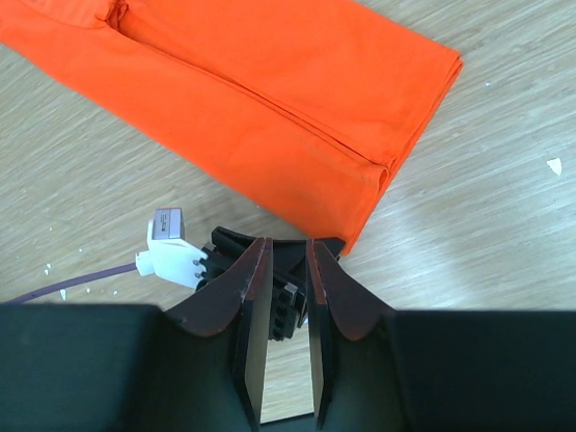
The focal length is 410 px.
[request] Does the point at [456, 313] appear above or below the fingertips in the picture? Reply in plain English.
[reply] The point at [456, 313] appears below the fingertips in the picture.
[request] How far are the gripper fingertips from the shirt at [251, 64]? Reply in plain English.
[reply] Straight-line range from the fingertips to the shirt at [251, 64]: 32.2 cm.
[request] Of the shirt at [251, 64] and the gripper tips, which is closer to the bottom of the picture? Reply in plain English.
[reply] The gripper tips are closer to the bottom edge than the shirt at [251, 64].
